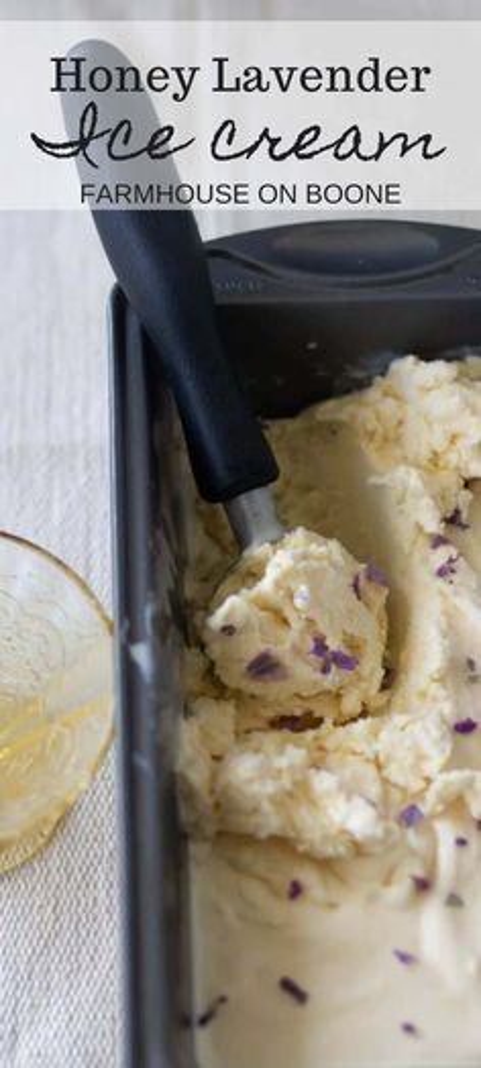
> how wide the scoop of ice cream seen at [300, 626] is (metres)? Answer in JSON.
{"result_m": 0.046}
